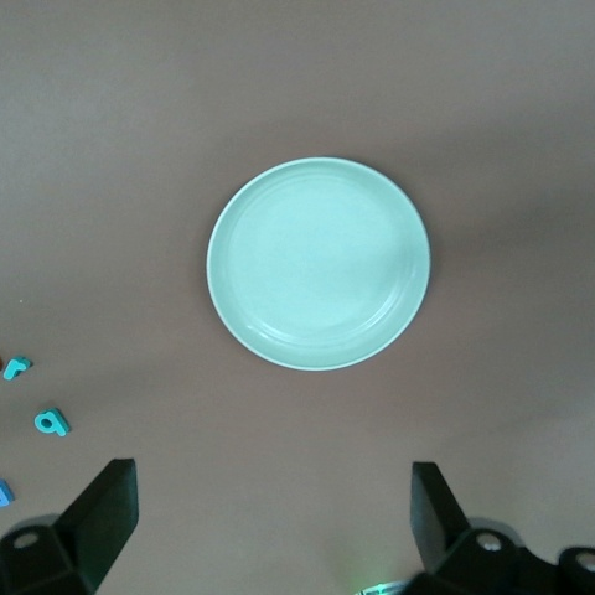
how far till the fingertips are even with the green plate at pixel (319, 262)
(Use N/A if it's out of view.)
Around 291 millimetres

